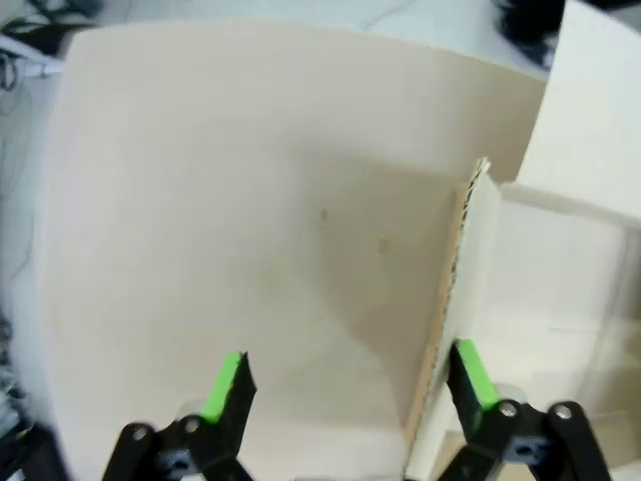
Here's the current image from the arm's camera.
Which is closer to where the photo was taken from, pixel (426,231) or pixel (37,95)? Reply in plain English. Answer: Of pixel (426,231) and pixel (37,95), the shallower in depth is pixel (426,231).
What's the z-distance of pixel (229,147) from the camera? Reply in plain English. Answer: Pixel (229,147) sits 0.294 meters from the camera.
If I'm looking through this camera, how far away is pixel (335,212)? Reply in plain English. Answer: Judging by eye, pixel (335,212) is 0.304 meters from the camera.
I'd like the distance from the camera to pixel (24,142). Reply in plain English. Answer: Pixel (24,142) lies at roughly 1.112 meters from the camera.
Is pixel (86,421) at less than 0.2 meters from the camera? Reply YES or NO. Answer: NO
